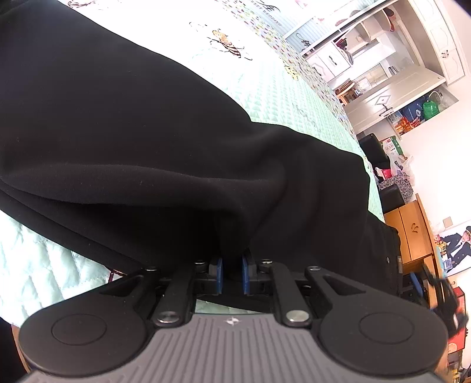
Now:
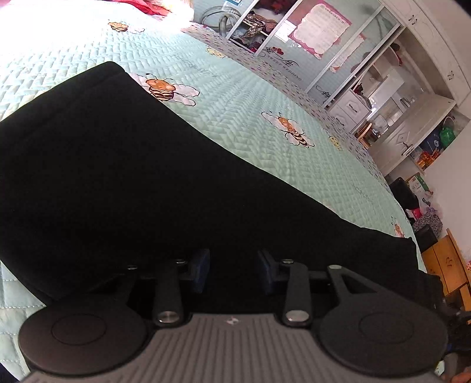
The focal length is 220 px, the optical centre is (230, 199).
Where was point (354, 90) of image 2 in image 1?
[336, 43]
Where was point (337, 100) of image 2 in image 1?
[317, 49]
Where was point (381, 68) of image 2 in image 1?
[370, 29]
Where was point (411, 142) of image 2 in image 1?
[391, 106]
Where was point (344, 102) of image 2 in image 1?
[324, 53]
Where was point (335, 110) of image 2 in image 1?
[313, 59]
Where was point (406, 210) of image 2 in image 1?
[376, 168]
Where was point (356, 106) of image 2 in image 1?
[336, 59]
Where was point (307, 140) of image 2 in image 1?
[243, 53]
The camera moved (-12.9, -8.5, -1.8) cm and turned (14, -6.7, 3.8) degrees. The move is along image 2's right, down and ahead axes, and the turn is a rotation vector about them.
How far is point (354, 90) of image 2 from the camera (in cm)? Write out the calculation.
In image 1: (336, 43)
Lens distortion: too large to triangulate
Depth by eye ≈ 194.0 cm
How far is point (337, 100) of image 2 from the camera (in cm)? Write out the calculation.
In image 1: (317, 49)
Lens distortion: too large to triangulate
Depth by eye ≈ 206.3 cm
